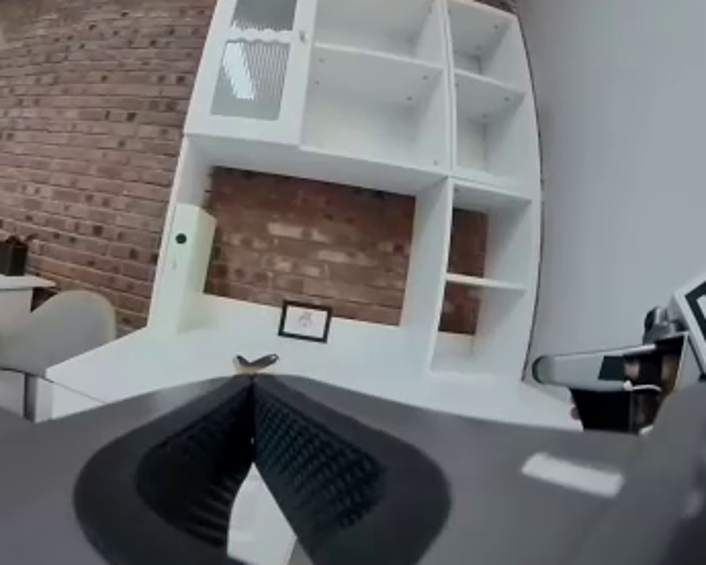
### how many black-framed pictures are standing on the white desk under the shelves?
just one

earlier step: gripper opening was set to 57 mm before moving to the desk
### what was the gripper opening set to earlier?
it was set to 57 mm.

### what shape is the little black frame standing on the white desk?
rectangular

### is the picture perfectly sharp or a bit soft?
it's a bit soft, with fine details looking slightly blurry.

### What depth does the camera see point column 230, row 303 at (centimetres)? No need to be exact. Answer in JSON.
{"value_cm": 91}

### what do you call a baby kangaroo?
a joey

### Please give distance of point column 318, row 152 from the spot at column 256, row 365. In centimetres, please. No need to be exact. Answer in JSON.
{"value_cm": 52}

